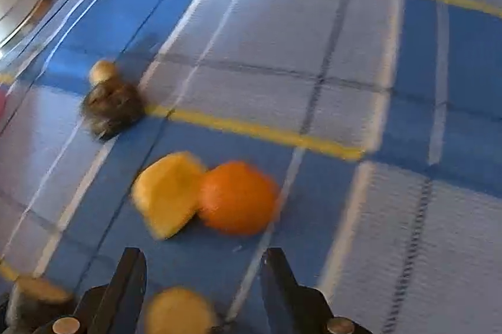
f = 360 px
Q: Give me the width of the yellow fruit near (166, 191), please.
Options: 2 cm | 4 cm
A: 4 cm
